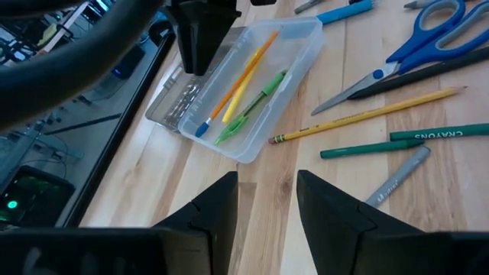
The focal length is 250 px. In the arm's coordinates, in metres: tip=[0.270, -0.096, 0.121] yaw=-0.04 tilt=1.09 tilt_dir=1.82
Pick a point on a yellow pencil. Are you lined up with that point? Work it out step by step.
Yellow pencil: at (238, 92)
Spot straight below the gripper: (339, 251)
Gap right in the image ≈ -0.089 m
Gap up in the image ≈ 0.228 m
Image right, in the arm's axes = (cos(yaw), sin(yaw)) = (cos(-0.04), sin(-0.04)) = (0.999, -0.040)
Image up, in the arm's axes = (-sin(yaw), cos(yaw)) = (0.040, 0.999)
Move = gap right × image right + gap up × image up = -0.089 × (0.999, -0.040) + 0.228 × (0.040, 0.999) = (-0.080, 0.231) m
Goal = tip + move = (0.270, -0.096) + (-0.080, 0.231) = (0.190, 0.135) m
Distance to move = √((-0.080)² + 0.231²) = 0.244 m
Lined up (within 0.02 m)? 0.244 ≥ 0.02, so no
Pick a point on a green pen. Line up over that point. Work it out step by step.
Green pen: at (256, 103)
Spot straight below the gripper: (339, 251)
Gap right in the image ≈ -0.064 m
Gap up in the image ≈ 0.195 m
Image right, in the arm's axes = (cos(yaw), sin(yaw)) = (cos(-0.04), sin(-0.04)) = (0.999, -0.040)
Image up, in the arm's axes = (-sin(yaw), cos(yaw)) = (0.040, 0.999)
Move = gap right × image right + gap up × image up = -0.064 × (0.999, -0.040) + 0.195 × (0.040, 0.999) = (-0.056, 0.197) m
Goal = tip + move = (0.270, -0.096) + (-0.056, 0.197) = (0.214, 0.101) m
Distance to move = √((-0.056)² + 0.197²) = 0.205 m
Already lined up (within 0.02 m)? 0.205 ≥ 0.02, so no
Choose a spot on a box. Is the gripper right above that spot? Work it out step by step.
Box: at (252, 85)
Spot straight below the gripper: (339, 251)
Gap right in the image ≈ -0.071 m
Gap up in the image ≈ 0.242 m
Image right, in the arm's axes = (cos(yaw), sin(yaw)) = (cos(-0.04), sin(-0.04)) = (0.999, -0.040)
Image up, in the arm's axes = (-sin(yaw), cos(yaw)) = (0.040, 0.999)
Move = gap right × image right + gap up × image up = -0.071 × (0.999, -0.040) + 0.242 × (0.040, 0.999) = (-0.061, 0.245) m
Goal = tip + move = (0.270, -0.096) + (-0.061, 0.245) = (0.209, 0.149) m
Distance to move = √((-0.061)² + 0.245²) = 0.252 m
Lined up (within 0.02 m)? 0.252 ≥ 0.02, so no
